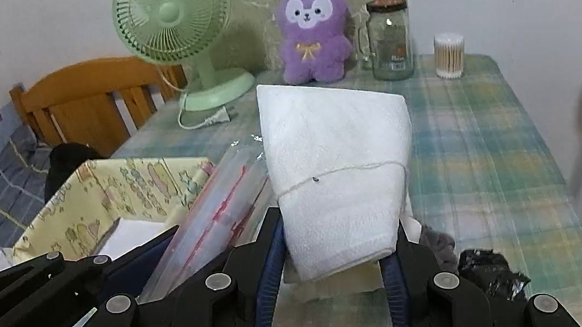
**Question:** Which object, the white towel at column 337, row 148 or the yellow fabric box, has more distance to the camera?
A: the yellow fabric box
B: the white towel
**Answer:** A

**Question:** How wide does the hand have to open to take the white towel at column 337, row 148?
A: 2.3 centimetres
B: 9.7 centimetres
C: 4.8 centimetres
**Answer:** C

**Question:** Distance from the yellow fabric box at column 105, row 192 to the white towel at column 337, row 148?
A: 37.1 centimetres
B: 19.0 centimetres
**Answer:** A

